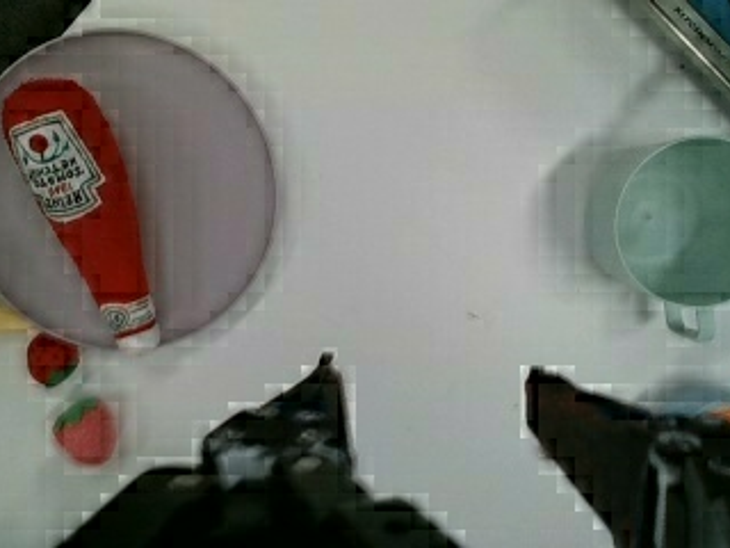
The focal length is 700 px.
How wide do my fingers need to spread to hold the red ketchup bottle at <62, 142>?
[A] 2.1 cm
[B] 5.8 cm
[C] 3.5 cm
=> B
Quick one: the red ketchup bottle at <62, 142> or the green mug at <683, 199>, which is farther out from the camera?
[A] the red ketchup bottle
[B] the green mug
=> B
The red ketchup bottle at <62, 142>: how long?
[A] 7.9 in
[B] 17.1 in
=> A
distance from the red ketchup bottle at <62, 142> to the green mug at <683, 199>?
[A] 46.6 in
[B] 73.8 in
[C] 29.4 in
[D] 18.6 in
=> D
